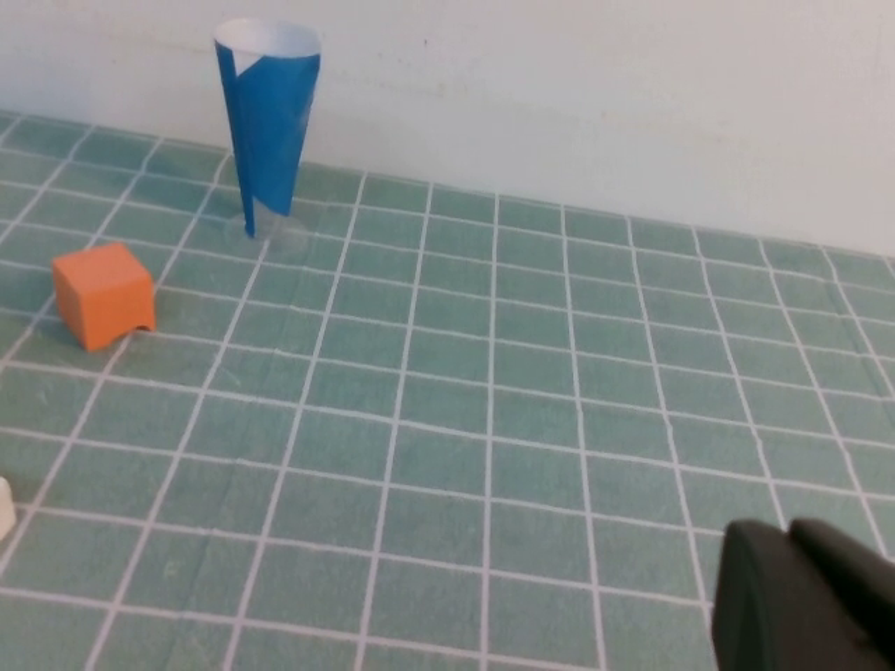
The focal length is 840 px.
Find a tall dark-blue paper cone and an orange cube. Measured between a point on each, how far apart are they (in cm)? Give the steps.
Tall dark-blue paper cone: at (267, 118), depth ~ 48.4 cm
Orange cube: at (102, 294), depth ~ 42.7 cm
Difference across the image ~ 12.6 cm
Depth difference = 48.4 - 42.7 = 5.7 cm
Total distance = sqrt(difference across the image**2 + depth difference**2) = sqrt(12.6**2 + 5.7**2) = 13.8 cm
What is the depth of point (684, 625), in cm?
37.7
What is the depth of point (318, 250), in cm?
53.6
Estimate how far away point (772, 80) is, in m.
0.570
